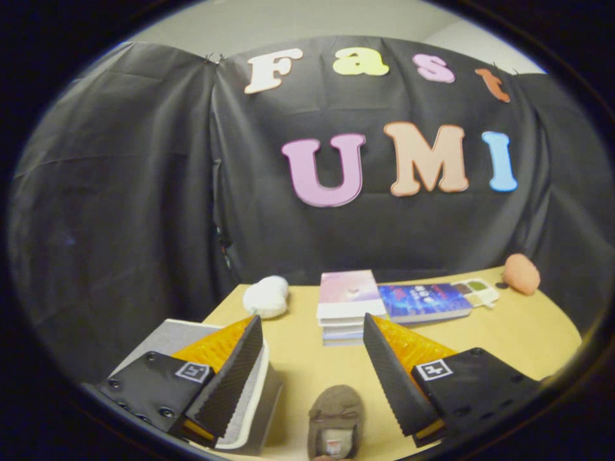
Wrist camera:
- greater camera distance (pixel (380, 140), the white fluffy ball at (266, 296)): pixel (380, 140)
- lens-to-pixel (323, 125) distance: 76 cm
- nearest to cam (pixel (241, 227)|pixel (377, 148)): pixel (377, 148)
